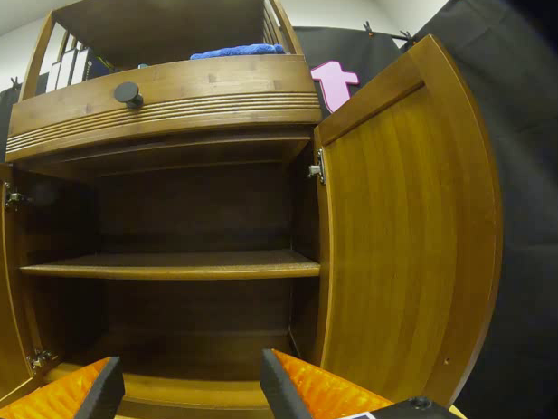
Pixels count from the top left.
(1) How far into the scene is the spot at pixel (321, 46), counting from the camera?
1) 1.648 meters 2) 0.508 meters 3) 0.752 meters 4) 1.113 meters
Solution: 4
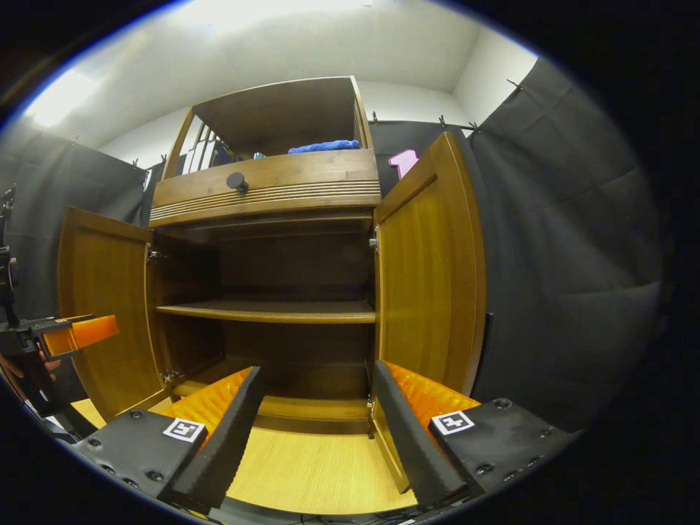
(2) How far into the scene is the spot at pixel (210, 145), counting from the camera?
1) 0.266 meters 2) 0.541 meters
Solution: 2
